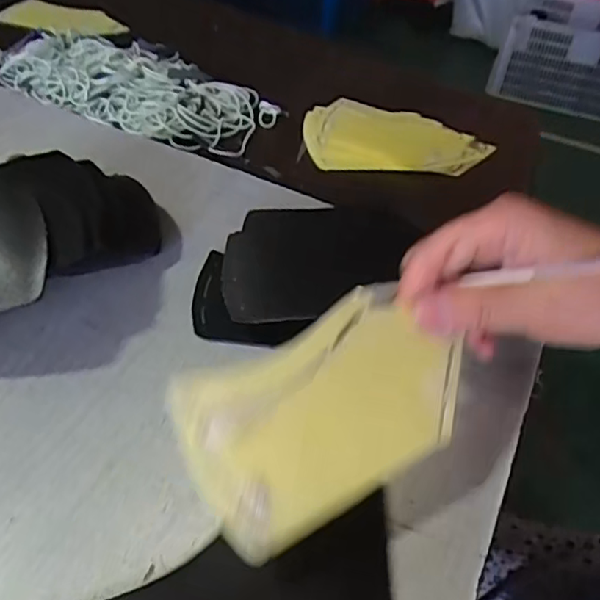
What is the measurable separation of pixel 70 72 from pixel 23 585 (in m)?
0.480

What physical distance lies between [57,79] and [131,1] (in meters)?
0.535

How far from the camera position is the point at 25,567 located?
0.808ft

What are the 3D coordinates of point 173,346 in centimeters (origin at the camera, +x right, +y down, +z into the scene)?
(-7.2, 2.7, 33.9)

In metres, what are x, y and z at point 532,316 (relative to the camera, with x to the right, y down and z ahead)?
(0.105, 0.008, 0.264)

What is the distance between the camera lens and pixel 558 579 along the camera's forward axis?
15.45 inches

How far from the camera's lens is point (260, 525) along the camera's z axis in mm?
233

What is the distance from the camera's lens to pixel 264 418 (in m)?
0.243

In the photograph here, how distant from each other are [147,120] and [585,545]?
485 millimetres

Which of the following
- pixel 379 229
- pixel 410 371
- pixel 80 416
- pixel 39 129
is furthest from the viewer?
pixel 39 129

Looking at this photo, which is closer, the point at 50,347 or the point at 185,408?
the point at 185,408

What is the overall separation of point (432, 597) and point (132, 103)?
46.1cm

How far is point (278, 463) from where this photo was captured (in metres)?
0.240

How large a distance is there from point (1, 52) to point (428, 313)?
570 millimetres

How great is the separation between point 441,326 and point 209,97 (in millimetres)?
385

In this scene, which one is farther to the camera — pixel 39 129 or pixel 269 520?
pixel 39 129

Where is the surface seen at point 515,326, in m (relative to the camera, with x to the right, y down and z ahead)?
(0.099, 0.012, 0.268)

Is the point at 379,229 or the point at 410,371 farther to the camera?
the point at 379,229

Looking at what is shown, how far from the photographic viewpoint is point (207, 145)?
0.508 metres

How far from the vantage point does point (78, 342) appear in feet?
1.097

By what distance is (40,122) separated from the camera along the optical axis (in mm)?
510

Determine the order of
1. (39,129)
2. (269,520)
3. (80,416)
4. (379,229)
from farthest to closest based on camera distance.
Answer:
(39,129) > (379,229) > (80,416) > (269,520)

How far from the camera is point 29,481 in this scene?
0.900 feet
